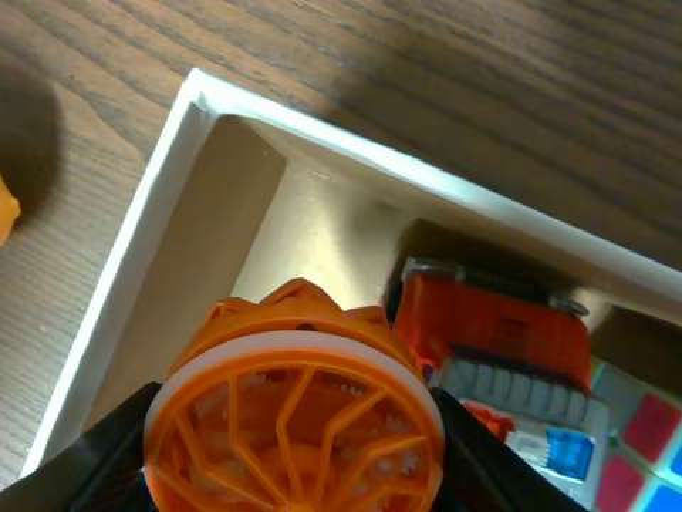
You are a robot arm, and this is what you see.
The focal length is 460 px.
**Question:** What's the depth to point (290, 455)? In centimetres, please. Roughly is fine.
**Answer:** Its depth is about 7cm.

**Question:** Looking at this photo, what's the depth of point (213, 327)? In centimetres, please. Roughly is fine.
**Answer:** 8cm, roughly.

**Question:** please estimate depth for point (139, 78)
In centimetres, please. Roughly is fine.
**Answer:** 17cm, roughly.

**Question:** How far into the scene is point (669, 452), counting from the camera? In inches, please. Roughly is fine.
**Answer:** About 5in from the camera.

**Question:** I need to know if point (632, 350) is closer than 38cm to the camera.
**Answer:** Yes.

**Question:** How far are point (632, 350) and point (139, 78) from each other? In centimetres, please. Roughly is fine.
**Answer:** Around 21cm, point to point.

